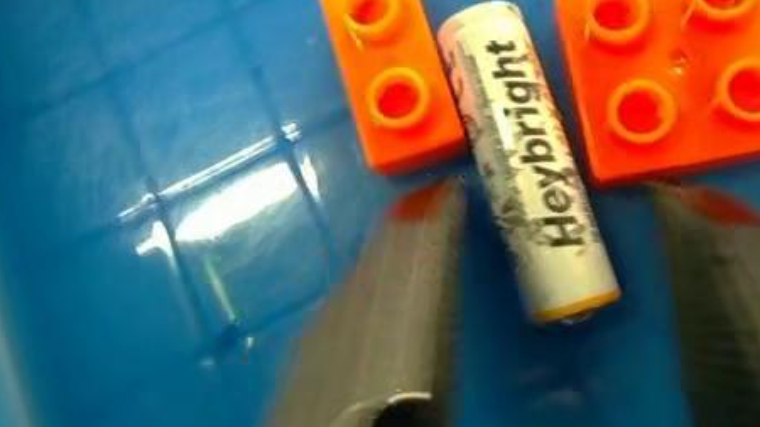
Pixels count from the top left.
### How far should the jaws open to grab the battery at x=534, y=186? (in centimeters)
Around 1.4 centimeters

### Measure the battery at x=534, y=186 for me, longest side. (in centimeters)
Around 5.0 centimeters

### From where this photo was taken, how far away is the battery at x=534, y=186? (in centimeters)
Around 9.9 centimeters

